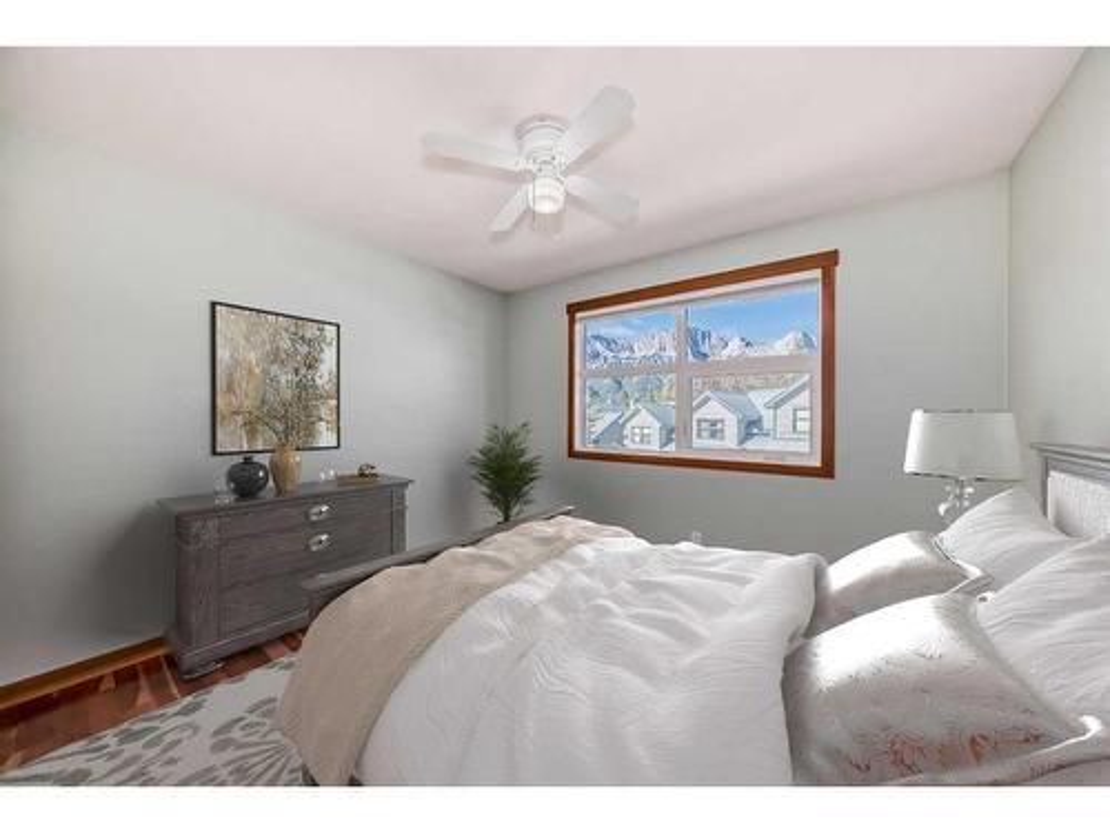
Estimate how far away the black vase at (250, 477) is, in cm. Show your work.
Edges: (247, 454), (247, 499)
Physical size: about 23.0 cm
Size in pixels = 499 - 454 = 45 px
Focal length: about 450 px
Depth = focal length * physical size / size in pixels = 450 * 23.0 / 45 = 230.0 cm
